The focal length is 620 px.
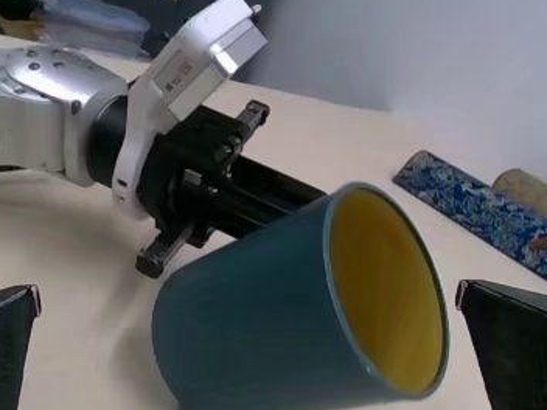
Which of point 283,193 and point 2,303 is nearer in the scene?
point 2,303

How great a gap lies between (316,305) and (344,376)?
27 millimetres

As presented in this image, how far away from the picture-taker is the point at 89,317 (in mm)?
292

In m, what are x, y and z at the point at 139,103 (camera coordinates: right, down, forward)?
(-0.059, -0.045, 0.270)

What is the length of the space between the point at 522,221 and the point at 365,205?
45.9 cm

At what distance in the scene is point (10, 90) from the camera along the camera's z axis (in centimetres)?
27.1

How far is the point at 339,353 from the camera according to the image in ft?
0.660

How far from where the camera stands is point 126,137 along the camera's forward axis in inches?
10.91

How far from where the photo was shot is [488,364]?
3.72 inches

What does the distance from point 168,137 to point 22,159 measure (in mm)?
75

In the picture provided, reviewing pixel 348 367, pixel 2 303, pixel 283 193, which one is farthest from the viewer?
pixel 283 193

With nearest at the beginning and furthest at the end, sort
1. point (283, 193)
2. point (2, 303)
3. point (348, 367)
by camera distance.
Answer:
point (2, 303)
point (348, 367)
point (283, 193)

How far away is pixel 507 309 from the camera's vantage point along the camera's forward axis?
3.52 inches

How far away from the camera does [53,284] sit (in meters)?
0.304

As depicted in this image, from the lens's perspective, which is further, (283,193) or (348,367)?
(283,193)

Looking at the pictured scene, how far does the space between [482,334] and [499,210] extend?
601 mm

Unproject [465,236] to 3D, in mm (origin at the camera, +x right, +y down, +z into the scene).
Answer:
(196, 33, 643)

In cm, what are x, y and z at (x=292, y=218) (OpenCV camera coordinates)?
(0.7, 0.5, 22.8)

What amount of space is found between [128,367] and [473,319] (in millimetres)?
206

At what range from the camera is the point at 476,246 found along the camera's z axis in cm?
63.1

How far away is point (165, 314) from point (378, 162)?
54.7 cm

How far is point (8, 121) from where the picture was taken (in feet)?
0.908

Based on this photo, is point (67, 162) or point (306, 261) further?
point (67, 162)
